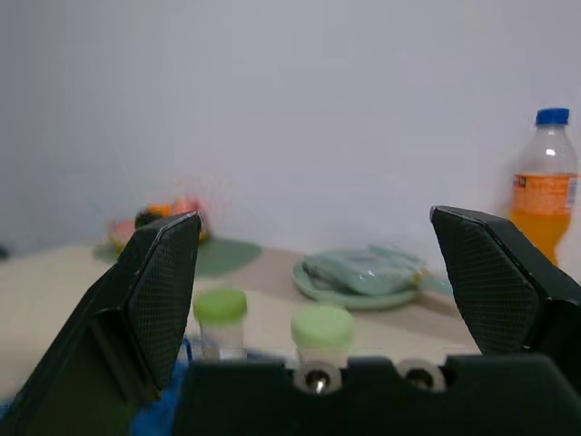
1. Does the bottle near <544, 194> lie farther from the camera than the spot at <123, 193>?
No.
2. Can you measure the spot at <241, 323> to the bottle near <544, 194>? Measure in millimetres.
383 mm.
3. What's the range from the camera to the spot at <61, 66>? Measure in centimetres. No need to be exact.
89 cm.
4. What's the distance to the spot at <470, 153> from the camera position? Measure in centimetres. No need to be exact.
51 cm.
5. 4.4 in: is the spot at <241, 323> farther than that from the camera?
Yes.
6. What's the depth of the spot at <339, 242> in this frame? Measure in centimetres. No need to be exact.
63 cm.
